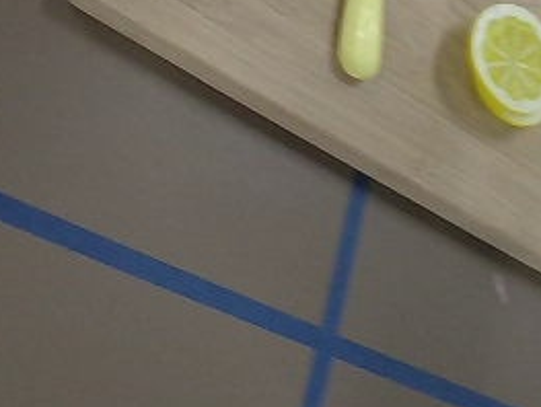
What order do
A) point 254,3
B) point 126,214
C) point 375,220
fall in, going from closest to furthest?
point 126,214, point 254,3, point 375,220

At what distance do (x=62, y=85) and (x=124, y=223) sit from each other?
2.42 inches

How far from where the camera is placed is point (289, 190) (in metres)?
0.438

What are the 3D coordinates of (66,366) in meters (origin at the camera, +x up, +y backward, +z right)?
(-0.062, -0.377, -0.078)

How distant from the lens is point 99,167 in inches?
15.51

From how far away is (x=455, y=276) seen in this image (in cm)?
48.2

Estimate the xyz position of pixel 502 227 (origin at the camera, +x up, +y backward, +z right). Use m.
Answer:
(-0.012, -0.483, 0.118)

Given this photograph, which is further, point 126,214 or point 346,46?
point 346,46

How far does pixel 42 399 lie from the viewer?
37.1 cm

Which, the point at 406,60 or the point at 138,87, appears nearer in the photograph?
the point at 138,87

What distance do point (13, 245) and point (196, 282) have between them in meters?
0.078

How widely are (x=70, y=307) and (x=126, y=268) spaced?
0.027 meters

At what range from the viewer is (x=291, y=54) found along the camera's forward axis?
0.430 metres

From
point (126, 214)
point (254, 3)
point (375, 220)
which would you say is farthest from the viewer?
point (375, 220)

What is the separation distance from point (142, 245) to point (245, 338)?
61mm

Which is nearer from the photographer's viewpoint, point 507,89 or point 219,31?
point 219,31

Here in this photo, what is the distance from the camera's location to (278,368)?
423mm

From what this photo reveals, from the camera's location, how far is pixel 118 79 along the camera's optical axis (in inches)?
15.87

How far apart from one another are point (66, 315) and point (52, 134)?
2.81 inches

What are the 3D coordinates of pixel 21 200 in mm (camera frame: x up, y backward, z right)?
(2, -376, -96)

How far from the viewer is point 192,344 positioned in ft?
1.326

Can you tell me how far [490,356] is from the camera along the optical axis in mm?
486

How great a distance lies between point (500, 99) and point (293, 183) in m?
0.115
